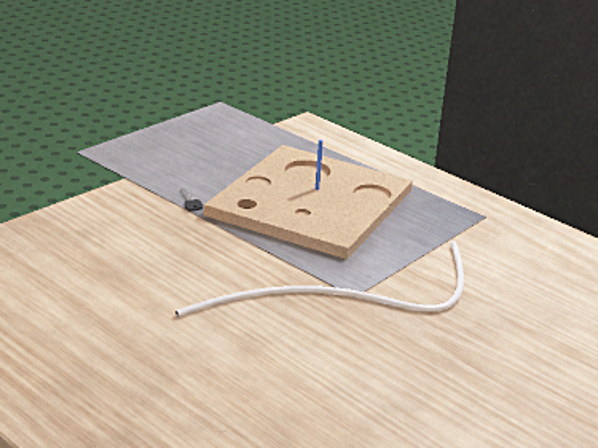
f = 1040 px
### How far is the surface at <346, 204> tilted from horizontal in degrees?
0

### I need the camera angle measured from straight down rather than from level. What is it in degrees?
60

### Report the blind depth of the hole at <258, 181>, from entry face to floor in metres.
0.003

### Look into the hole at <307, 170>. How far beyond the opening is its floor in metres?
0.007

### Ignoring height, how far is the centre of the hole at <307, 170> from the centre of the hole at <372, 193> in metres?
0.086

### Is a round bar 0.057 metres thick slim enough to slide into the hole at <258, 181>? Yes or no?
no

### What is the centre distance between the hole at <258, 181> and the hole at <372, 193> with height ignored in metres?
0.126

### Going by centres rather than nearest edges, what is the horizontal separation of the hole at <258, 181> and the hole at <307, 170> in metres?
0.065

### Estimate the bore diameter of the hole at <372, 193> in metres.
0.042

